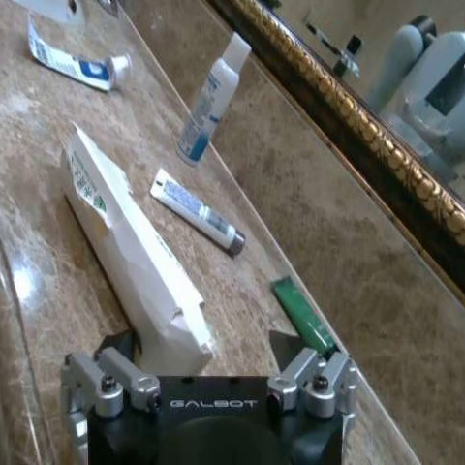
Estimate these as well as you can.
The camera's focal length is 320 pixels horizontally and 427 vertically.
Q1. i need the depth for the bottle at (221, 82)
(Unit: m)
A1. About 0.404m

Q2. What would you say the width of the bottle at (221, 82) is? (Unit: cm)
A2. About 3.6cm

